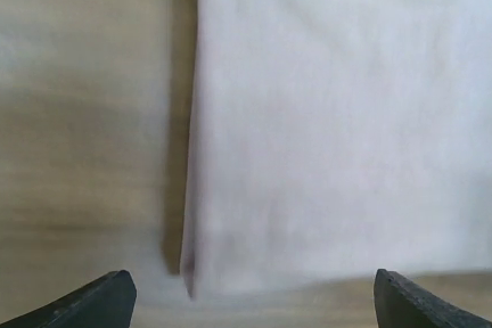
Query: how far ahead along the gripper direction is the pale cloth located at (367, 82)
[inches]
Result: Approx. 4.9 in.
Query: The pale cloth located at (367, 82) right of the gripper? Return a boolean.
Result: True
